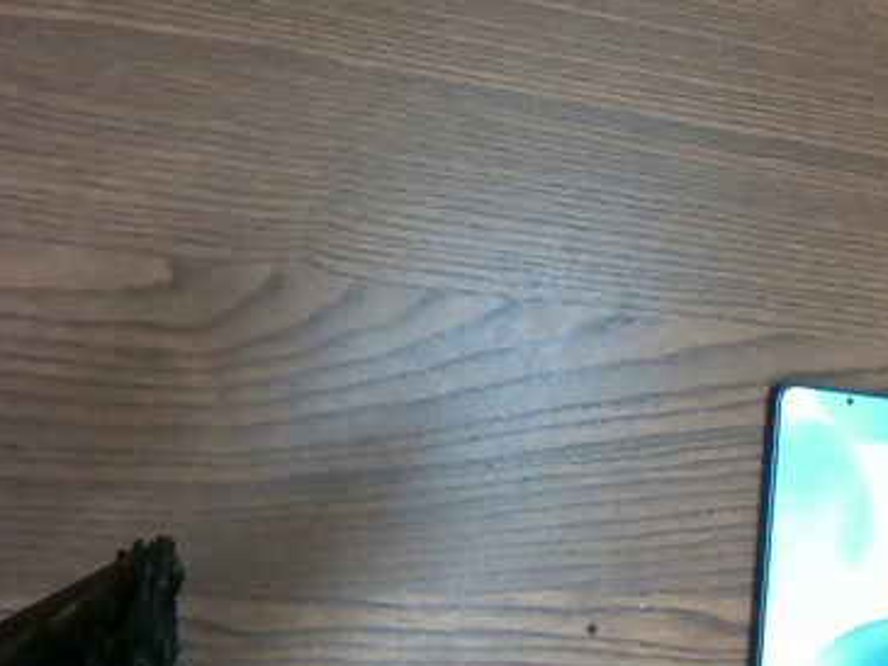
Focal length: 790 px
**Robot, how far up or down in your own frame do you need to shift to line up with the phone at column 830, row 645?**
21.0 centimeters down

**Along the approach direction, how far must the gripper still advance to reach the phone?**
roughly 17.9 centimeters

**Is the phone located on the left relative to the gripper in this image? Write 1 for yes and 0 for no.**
0

